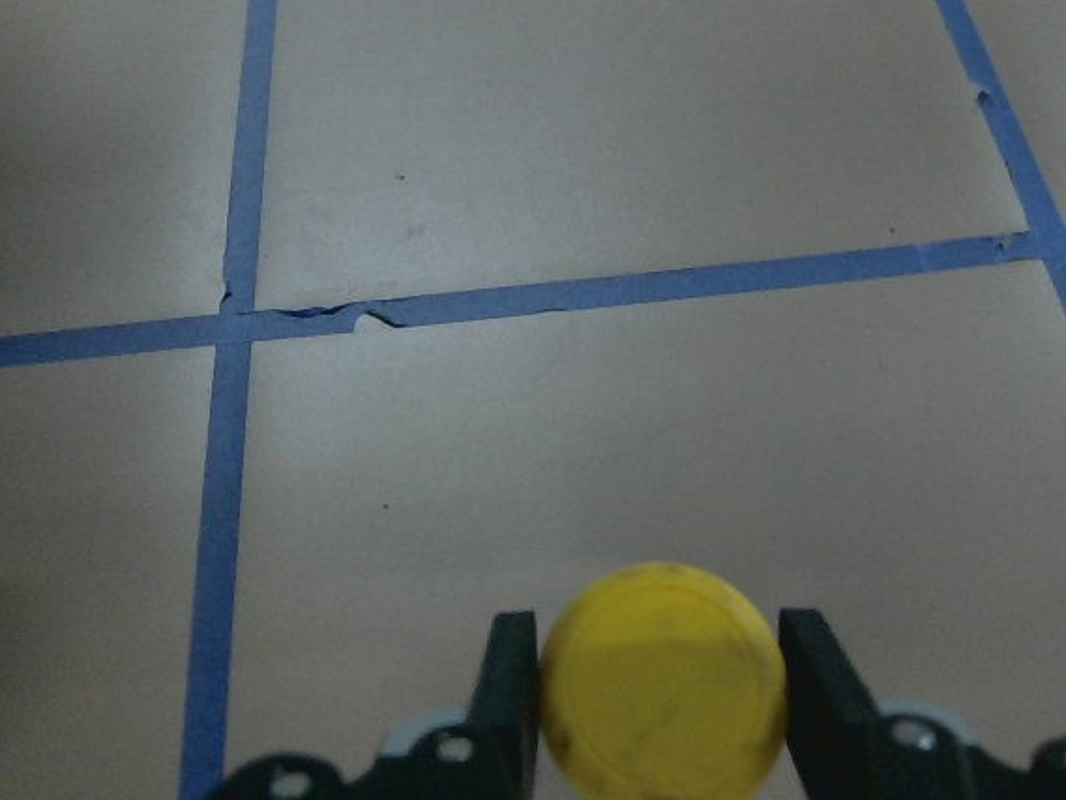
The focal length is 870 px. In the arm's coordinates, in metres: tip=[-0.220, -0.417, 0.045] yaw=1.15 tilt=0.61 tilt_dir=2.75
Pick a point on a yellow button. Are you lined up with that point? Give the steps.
Yellow button: at (666, 697)
Going straight down, the gripper lands at: (657, 670)
Error right in the image ~ -0.001 m
Error up in the image ~ -0.008 m
Image right, in the arm's axes = (cos(yaw), sin(yaw)) = (cos(1.15), sin(1.15)) = (0.408, 0.913)
Image up, in the arm's axes = (-sin(yaw), cos(yaw)) = (-0.913, 0.408)
Move = error right * image right + error up * image up = -0.001 * (0.408, 0.913) + (-0.008) * (-0.913, 0.408) = (0.007, -0.004) m
Goal = tip + move = (-0.220, -0.417) + (0.007, -0.004) = (-0.213, -0.421) m
Length of the move = sqrt(0.007**2 + (-0.004)**2) = 0.008 m
Lined up (within 0.02 m)? 0.008 < 0.02, so yes
